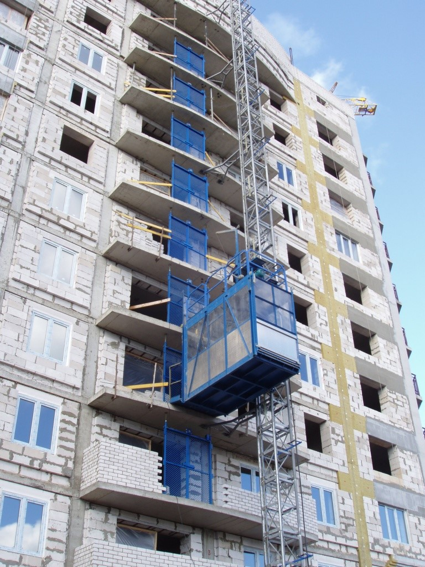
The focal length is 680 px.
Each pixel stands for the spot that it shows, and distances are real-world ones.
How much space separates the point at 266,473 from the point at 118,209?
11.2 metres

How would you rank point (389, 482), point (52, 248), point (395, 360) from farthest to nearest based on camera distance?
point (395, 360)
point (389, 482)
point (52, 248)

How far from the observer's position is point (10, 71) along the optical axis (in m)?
25.8

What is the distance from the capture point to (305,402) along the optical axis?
28359mm

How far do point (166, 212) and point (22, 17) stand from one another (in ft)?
33.4

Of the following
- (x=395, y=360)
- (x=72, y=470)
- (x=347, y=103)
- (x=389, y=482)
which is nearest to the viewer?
(x=72, y=470)

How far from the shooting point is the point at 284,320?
2298cm

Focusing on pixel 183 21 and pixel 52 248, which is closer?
pixel 52 248

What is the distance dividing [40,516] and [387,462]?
20439 mm

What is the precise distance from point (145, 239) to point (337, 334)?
11.4m

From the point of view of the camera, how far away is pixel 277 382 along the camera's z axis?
2283 cm

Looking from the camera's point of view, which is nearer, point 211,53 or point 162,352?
point 162,352

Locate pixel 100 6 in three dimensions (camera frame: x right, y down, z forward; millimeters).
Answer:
(-5267, -13019, 32125)

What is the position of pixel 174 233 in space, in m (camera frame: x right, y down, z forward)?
(-1.50, -1.94, 26.72)

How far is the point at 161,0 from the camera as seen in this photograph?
34875 millimetres

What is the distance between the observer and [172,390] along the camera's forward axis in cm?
2333

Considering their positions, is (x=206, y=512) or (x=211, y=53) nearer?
(x=206, y=512)

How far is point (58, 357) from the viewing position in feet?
69.0

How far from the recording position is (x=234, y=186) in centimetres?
3084

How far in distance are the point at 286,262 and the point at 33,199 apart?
13.2 m

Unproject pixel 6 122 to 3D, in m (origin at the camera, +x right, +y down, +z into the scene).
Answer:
(-7.29, -5.70, 24.23)

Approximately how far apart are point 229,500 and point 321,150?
2535 cm

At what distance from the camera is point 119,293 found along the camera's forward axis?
24.0 meters
